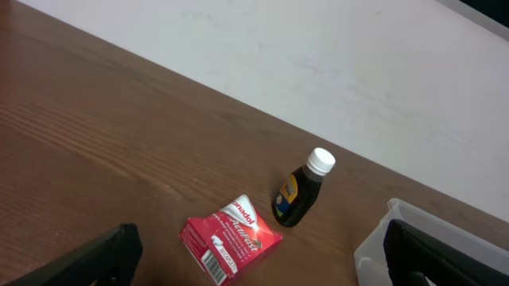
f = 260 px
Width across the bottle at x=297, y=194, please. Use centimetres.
4.2
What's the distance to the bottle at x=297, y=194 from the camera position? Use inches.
12.7
